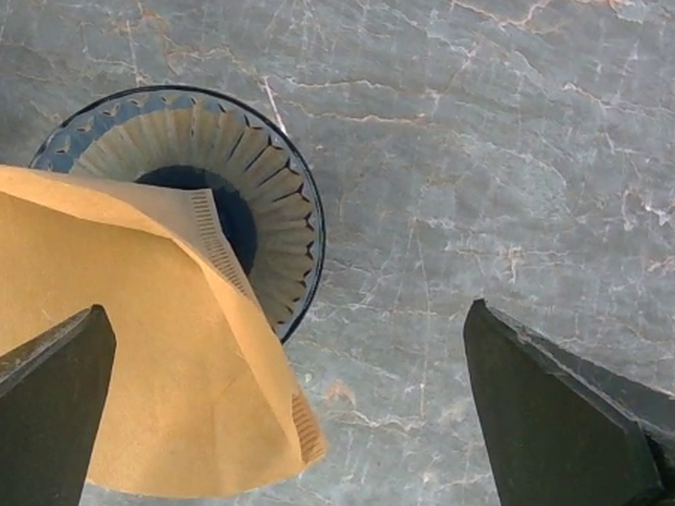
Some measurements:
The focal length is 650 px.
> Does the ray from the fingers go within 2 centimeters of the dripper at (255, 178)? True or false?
False.
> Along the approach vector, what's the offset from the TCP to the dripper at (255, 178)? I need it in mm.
75 millimeters along the approach axis.
